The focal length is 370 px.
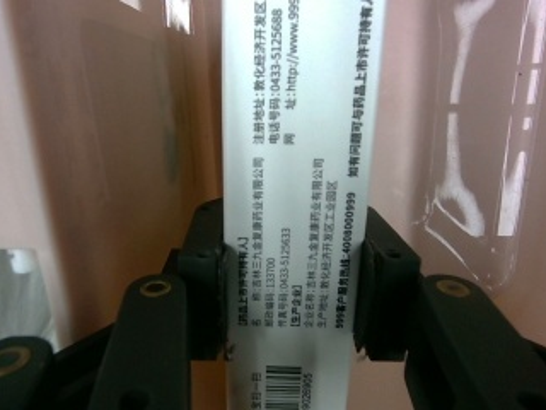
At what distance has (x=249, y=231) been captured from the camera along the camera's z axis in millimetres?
70

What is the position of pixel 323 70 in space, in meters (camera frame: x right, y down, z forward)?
(0.008, -0.022, 0.062)

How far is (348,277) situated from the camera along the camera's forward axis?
73 millimetres

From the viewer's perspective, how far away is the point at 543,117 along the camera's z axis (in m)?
0.16

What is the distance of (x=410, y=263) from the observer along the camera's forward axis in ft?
0.22

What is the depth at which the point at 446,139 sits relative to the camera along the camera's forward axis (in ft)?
0.56

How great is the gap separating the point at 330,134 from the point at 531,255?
15.5 centimetres

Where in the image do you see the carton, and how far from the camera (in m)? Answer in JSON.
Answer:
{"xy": [297, 139], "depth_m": 0.065}

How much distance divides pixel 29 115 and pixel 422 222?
0.17m

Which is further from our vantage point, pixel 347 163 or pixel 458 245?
pixel 458 245

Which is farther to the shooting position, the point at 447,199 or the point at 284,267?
the point at 447,199

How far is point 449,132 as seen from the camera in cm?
17.0

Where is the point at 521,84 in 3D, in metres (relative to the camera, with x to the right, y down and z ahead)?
(0.105, -0.051, 0.163)

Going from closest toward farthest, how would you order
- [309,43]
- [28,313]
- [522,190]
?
[309,43], [522,190], [28,313]

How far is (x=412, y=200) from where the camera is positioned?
178 millimetres

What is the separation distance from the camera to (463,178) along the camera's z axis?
175 millimetres

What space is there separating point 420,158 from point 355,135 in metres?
0.12
